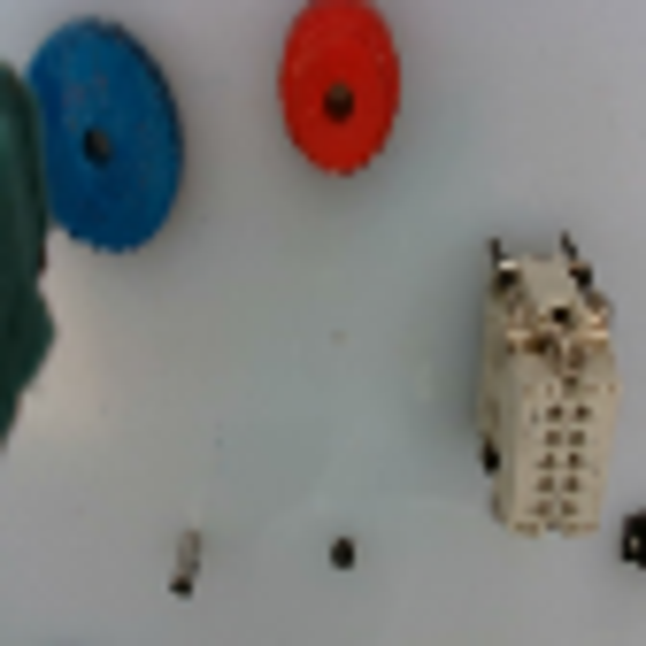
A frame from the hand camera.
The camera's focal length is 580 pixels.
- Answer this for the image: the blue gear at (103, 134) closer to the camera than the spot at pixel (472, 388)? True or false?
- true
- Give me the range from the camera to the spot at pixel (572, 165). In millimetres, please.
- 186 millimetres, roughly.
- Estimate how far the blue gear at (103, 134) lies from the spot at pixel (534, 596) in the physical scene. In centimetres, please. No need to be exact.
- approx 26 centimetres
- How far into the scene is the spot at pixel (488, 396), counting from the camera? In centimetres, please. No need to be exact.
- Close to 18 centimetres.
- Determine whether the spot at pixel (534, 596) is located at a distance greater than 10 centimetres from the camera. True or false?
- true
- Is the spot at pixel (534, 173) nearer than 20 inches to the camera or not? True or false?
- true
